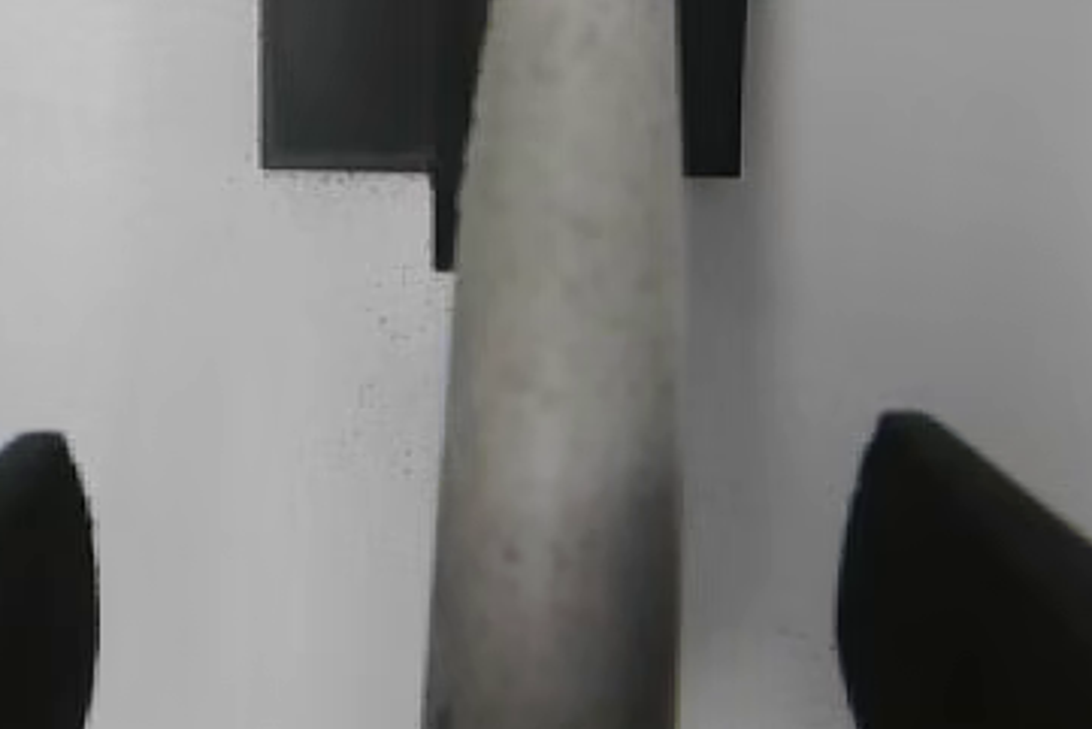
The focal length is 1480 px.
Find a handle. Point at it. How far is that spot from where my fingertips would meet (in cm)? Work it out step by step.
Where the fingertips would meet: pixel (478, 543), depth ≈ 12.1 cm
Handle: pixel (564, 316), depth ≈ 9.9 cm
Forward = object depth - fingertip depth = 9.9 - 12.1 = -2.2 cm
Right of the fingertips ≈ 0.6 cm
Down from the fingertips ≈ -2.0 cm
Total distance = sqrt(forward^2 + right^2 + down^2) = sqrt((-2.2)^2 + 0.6^2 + (-2.0)^2) = 3.0 cm
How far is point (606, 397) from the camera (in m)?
0.100
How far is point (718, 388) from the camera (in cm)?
25.1
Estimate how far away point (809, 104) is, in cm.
24.4
